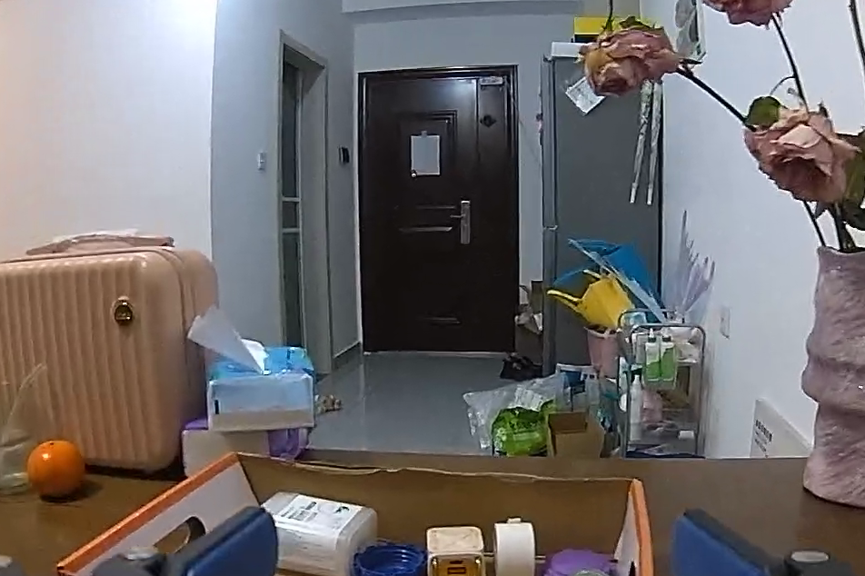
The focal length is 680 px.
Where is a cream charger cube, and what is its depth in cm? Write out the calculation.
Pixel: (454, 556)
Edges: (427, 561), (486, 559)
Size in pixels = √((486 - 427)² + (561 - 559)²) = 59 px
Actual size ≈ 4.0 cm
Depth = focal length · actual size / size in pixels = 680 · 4.0 / 59 = 46.1 cm
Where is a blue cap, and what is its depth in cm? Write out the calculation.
Pixel: (391, 564)
Edges: (352, 570), (425, 570)
Size in pixels = 425 - 352 = 73 px
Actual size ≈ 5.0 cm
Depth = focal length · actual size / size in pixels = 680 · 5.0 / 73 = 46.6 cm
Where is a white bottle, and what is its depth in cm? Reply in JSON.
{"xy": [323, 531], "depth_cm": 45.2}
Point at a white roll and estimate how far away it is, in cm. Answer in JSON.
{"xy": [515, 552], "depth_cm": 44.0}
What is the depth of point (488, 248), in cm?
475.6
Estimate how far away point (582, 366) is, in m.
3.07
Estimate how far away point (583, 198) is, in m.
3.00
